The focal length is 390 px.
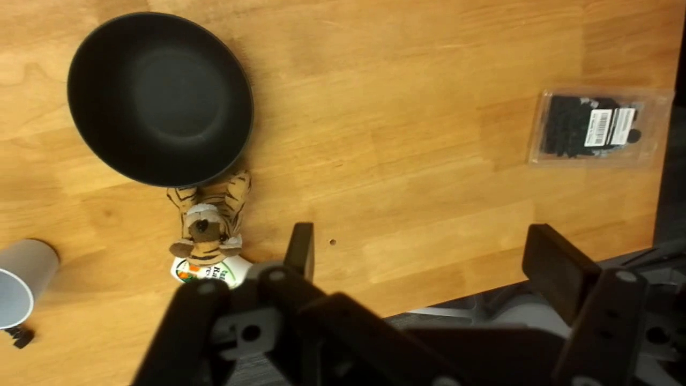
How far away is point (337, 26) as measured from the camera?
0.449m

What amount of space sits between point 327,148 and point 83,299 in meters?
0.375

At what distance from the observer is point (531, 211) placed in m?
0.585

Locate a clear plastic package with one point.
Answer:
[600,128]

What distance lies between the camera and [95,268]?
503mm

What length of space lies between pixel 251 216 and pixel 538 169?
1.336 ft

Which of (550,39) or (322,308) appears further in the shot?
(550,39)

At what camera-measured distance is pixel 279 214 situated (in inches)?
20.43

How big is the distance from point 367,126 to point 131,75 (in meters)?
0.273

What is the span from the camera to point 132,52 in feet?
1.341

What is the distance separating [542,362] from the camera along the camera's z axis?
8.4 cm

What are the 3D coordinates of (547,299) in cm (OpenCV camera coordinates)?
(7.4, 3.8, 14.3)

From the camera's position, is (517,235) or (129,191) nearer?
(129,191)

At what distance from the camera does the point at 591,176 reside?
581mm

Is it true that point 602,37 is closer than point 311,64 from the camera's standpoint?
No

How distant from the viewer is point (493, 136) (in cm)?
53.1

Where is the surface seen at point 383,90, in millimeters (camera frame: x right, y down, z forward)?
(48, -129, 484)

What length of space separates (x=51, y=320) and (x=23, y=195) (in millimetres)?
177
